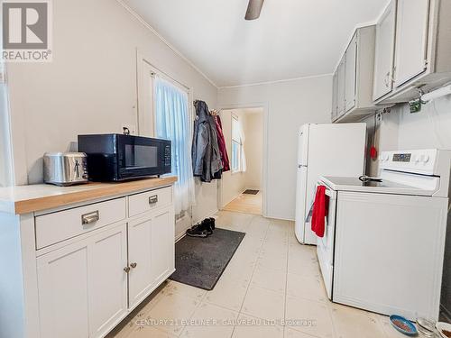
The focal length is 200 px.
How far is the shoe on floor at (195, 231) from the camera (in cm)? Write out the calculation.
Endpoints: (186, 232), (208, 233)
Real span ≈ 30.0 cm
Span in pixels = sqrt((208 - 186)^2 + (233 - 232)^2) = 22 px
Depth = focal length * real span / span in pixels = 200 * 30.0 / 22 = 272.7 cm
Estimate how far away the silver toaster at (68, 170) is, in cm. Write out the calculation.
Endpoints: (42, 168), (87, 168)
Real span ≈ 24.3 cm
Span in pixels = 87 - 42 = 45 px
Depth = focal length * real span / span in pixels = 200 * 24.3 / 45 = 108.0 cm
